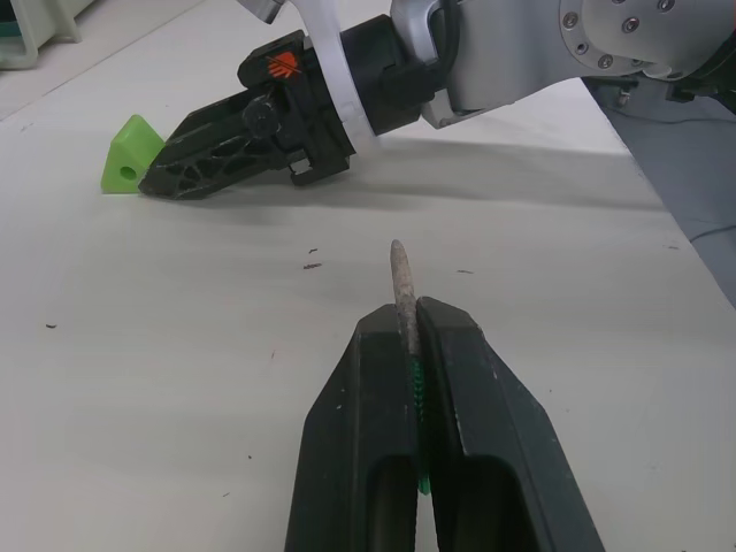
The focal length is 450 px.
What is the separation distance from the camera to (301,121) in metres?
0.197

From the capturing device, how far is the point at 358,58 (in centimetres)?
19.4

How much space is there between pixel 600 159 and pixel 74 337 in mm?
271

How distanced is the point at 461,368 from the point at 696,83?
0.659 feet

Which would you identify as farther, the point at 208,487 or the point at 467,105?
the point at 467,105

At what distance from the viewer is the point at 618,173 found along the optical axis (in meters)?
0.246

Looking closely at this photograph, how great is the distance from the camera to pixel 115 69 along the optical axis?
362 mm

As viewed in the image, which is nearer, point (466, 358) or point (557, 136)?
point (466, 358)

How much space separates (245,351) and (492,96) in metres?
0.157

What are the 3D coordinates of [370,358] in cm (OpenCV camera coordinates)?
(0.1, 1.3, 7.2)

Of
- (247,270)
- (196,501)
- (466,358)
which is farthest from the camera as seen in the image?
(247,270)

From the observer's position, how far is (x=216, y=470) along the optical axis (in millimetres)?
122

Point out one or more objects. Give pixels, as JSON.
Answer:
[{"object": "lace", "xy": [404, 303]}]

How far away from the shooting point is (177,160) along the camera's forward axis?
20.5 centimetres

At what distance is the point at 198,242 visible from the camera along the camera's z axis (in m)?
0.195

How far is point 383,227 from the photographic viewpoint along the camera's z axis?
20.3cm

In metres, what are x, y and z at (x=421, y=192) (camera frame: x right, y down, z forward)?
(0.027, -0.041, 0.224)

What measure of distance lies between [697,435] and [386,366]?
0.117m
